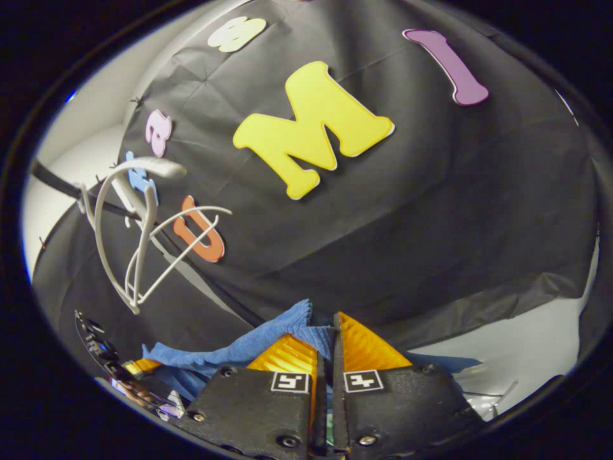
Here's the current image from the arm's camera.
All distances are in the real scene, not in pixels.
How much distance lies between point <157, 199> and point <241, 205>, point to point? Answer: Around 0.513 m.
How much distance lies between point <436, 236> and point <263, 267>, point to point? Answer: Around 0.603 m.
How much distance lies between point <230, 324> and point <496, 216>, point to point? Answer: Around 1.232 m.
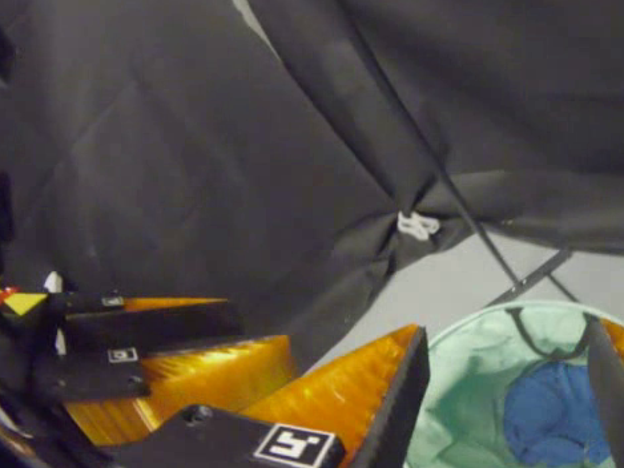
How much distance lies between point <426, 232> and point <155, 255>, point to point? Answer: Around 0.723 m.
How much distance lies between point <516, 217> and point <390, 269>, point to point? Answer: Around 0.340 m.
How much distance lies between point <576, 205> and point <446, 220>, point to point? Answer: Around 0.307 m.
